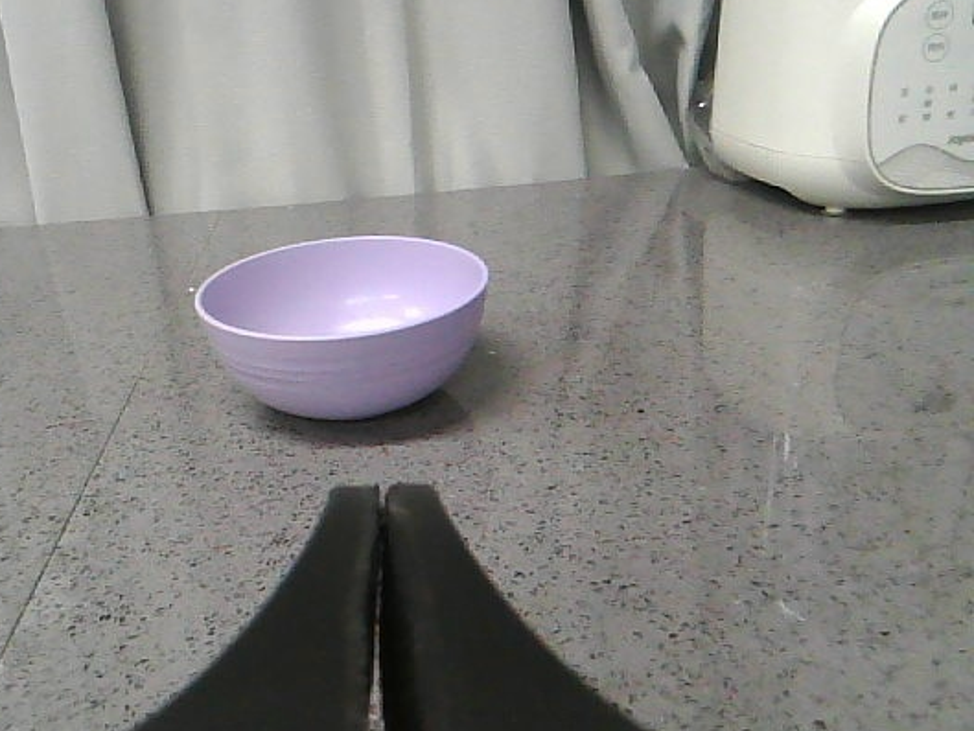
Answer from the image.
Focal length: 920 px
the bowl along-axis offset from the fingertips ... 231 mm
